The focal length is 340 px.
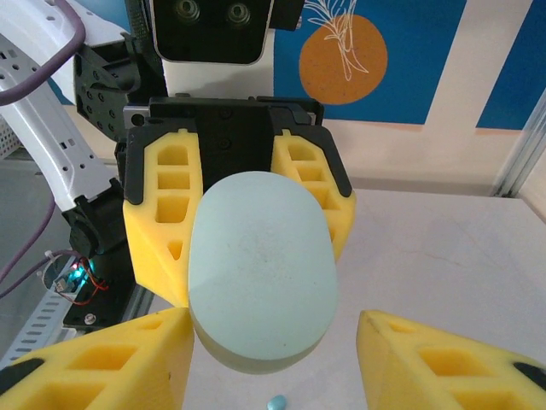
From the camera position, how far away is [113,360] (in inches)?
2.81

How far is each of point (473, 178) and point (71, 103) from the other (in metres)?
0.88

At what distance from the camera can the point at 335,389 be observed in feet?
1.26

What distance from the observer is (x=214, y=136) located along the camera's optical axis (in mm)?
155

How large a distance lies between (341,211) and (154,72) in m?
0.19

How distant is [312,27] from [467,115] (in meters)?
0.36

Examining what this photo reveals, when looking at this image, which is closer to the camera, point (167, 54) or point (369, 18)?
point (167, 54)

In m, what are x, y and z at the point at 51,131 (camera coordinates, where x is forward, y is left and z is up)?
(0.366, 0.242, 0.080)

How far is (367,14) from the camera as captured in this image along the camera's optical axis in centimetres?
56.4

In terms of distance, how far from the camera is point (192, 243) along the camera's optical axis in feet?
0.29

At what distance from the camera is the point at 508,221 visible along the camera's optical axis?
2.130 ft

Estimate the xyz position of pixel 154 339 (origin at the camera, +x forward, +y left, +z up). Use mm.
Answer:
(71, 25, -29)

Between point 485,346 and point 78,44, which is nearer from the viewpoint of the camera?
point 485,346

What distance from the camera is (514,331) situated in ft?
1.50

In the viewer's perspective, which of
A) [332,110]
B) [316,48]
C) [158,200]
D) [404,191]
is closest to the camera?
[158,200]

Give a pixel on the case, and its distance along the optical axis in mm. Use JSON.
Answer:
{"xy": [260, 273], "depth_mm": 85}

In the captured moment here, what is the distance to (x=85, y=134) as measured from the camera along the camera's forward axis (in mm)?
708
